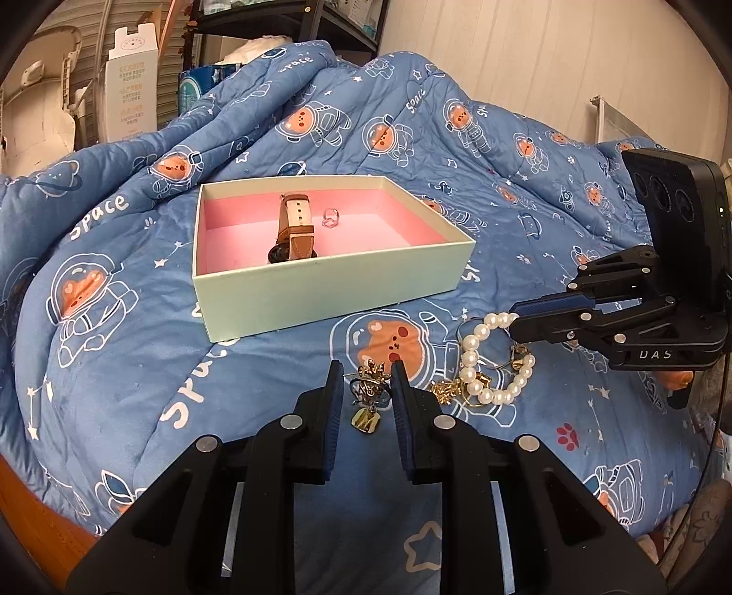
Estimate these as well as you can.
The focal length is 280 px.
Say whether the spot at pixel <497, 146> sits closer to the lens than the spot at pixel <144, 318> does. Nope
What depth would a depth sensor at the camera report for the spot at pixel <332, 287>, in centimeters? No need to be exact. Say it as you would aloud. Seventeen centimetres
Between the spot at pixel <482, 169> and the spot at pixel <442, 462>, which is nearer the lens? The spot at pixel <442, 462>
